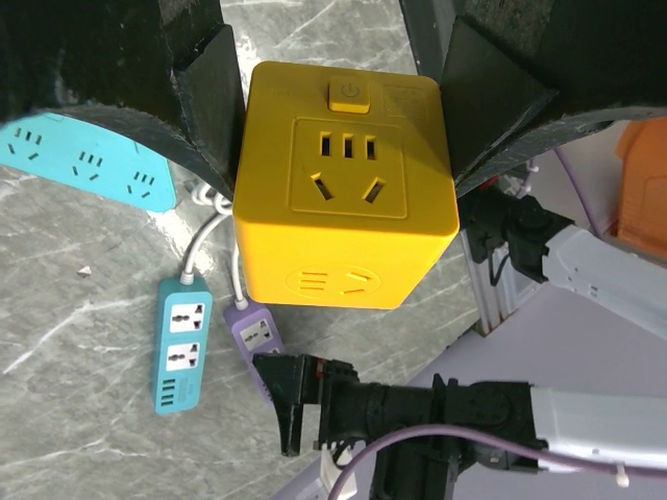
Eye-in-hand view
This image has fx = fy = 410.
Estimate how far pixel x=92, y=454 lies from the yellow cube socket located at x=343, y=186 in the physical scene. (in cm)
52.8
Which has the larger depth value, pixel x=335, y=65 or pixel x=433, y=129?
pixel x=335, y=65
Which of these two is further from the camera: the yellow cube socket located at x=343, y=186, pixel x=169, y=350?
pixel x=169, y=350
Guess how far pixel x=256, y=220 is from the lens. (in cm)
10.1
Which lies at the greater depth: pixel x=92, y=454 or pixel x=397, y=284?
pixel x=92, y=454
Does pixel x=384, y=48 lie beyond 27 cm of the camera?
yes
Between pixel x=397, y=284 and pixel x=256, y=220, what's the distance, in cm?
5.3
